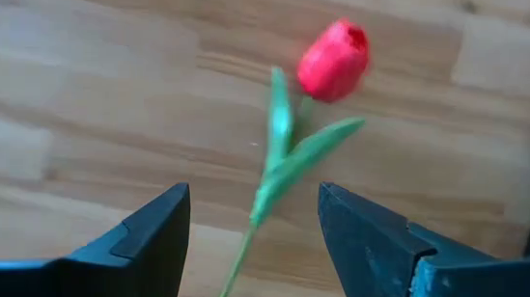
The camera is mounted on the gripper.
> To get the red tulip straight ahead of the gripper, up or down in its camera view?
Up.
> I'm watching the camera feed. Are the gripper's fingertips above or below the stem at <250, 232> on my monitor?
Above.
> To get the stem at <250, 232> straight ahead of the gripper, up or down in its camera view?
Down.
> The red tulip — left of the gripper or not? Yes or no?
No.
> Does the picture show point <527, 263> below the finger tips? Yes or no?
Yes.
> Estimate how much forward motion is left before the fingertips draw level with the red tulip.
8.1 centimeters.
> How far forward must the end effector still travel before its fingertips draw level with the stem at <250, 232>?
9.0 centimeters.
